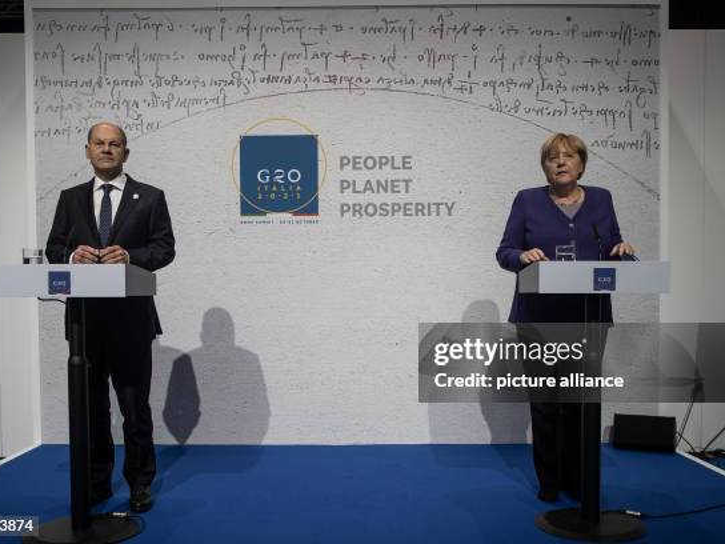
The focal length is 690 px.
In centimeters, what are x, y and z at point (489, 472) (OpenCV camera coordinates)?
(70, 111, 384)

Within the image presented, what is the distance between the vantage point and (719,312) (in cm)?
458

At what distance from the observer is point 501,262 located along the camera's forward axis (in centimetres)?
338

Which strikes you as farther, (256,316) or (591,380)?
(256,316)

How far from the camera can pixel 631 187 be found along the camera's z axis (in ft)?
15.0

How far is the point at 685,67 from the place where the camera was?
4.59m

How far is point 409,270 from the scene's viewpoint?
4.53 meters

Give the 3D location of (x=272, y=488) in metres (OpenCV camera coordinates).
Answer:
(-0.46, 1.11, 3.53)

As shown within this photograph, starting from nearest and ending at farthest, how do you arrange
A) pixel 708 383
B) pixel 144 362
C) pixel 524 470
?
pixel 144 362, pixel 524 470, pixel 708 383

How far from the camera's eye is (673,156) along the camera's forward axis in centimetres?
460

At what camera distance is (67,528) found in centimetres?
283

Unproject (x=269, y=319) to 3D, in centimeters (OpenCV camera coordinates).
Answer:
(-61, 31, 452)

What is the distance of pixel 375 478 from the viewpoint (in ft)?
12.3

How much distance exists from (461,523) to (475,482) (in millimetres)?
659

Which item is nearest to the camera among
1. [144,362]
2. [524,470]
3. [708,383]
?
[144,362]

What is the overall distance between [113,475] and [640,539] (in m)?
2.63

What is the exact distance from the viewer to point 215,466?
3974 millimetres

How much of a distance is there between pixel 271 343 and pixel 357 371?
60cm

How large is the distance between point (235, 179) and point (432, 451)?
2.16 metres

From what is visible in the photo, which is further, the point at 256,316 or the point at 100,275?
the point at 256,316

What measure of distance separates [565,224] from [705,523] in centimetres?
144

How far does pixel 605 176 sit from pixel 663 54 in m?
0.87

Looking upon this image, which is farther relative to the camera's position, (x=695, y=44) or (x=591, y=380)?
(x=695, y=44)
